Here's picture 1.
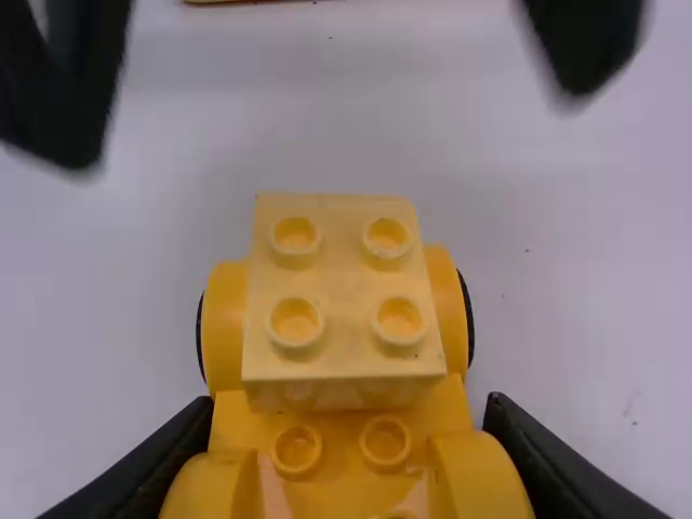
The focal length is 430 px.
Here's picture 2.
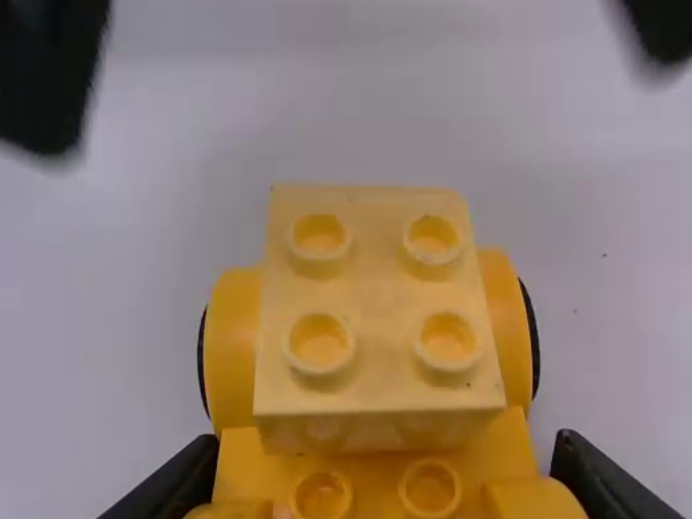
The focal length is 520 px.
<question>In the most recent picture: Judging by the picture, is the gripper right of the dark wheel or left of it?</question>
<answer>right</answer>
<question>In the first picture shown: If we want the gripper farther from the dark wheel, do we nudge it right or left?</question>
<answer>right</answer>
